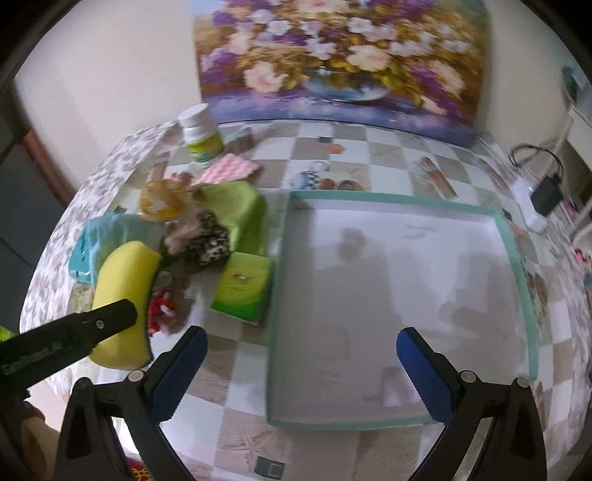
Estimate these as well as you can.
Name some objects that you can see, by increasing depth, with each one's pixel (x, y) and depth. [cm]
1. yellow sponge: [128, 272], 12.7 cm
2. green box: [241, 294], 20.0 cm
3. red toy figure: [161, 313], 20.0 cm
4. white tray: [356, 269], 22.7 cm
5. green cloth: [238, 207], 23.2 cm
6. white pill bottle: [202, 137], 28.6 cm
7. pink checkered cloth: [230, 167], 30.9 cm

